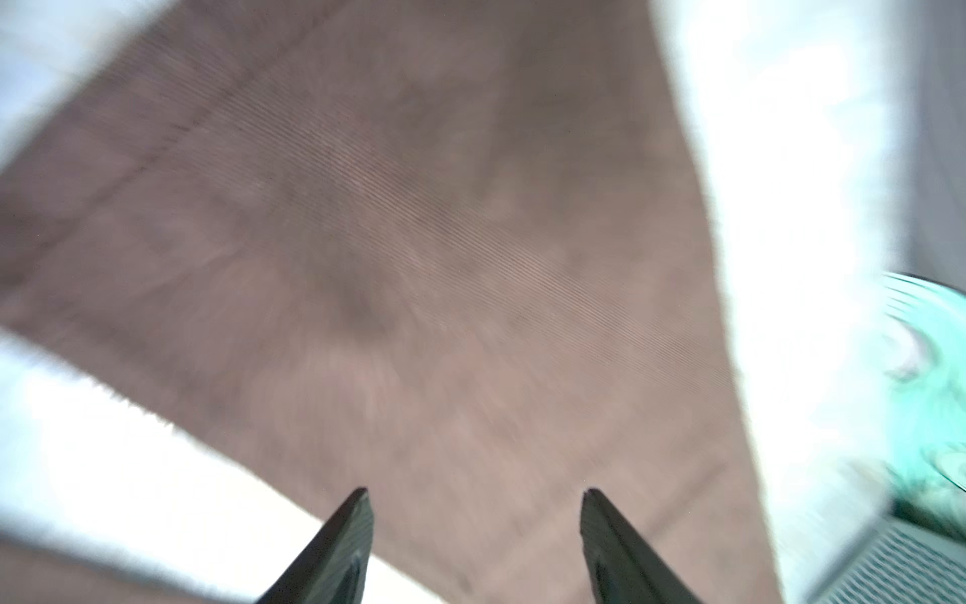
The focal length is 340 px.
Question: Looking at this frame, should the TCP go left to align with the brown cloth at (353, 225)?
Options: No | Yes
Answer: Yes

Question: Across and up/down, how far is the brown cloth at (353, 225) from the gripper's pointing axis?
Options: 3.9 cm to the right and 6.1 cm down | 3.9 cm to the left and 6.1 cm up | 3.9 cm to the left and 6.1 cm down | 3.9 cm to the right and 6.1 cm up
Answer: 3.9 cm to the left and 6.1 cm up

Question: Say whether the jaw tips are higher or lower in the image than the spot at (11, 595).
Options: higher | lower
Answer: higher

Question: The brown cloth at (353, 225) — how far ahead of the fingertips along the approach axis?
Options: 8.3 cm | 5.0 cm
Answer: 5.0 cm

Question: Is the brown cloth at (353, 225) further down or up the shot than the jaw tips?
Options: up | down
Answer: up

